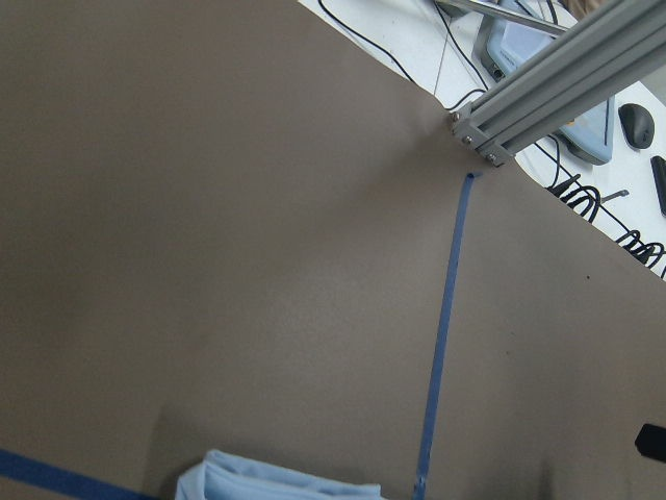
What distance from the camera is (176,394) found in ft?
0.864

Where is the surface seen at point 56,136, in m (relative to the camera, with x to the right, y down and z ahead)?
(-0.158, -0.066, 0.276)

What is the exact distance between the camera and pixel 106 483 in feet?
0.763

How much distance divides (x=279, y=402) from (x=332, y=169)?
0.182 metres

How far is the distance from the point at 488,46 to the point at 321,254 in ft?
1.874

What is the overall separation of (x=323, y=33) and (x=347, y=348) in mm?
278

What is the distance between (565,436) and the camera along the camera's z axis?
41.8cm

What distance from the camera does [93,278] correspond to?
0.261m

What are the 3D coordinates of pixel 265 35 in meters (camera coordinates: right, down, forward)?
(-0.055, -0.175, 0.391)

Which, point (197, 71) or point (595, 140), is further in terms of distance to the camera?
point (595, 140)

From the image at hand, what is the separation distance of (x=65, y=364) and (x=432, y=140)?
356 millimetres

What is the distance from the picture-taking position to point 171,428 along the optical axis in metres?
0.256

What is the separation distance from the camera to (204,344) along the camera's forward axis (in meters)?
0.280

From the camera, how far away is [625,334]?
0.528 metres

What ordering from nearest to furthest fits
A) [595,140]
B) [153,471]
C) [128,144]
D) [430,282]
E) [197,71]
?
[153,471] → [128,144] → [197,71] → [430,282] → [595,140]

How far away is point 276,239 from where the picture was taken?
13.04 inches

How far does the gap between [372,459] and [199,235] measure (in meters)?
0.181

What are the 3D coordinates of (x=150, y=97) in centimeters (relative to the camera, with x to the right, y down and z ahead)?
(-12.0, -10.2, 31.7)

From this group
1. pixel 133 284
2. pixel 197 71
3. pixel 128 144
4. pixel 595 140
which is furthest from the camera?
pixel 595 140

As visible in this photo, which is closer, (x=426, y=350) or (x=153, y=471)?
(x=153, y=471)

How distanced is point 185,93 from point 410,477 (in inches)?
11.87

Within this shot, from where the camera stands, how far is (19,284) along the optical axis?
0.242m

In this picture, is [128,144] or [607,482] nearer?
[128,144]
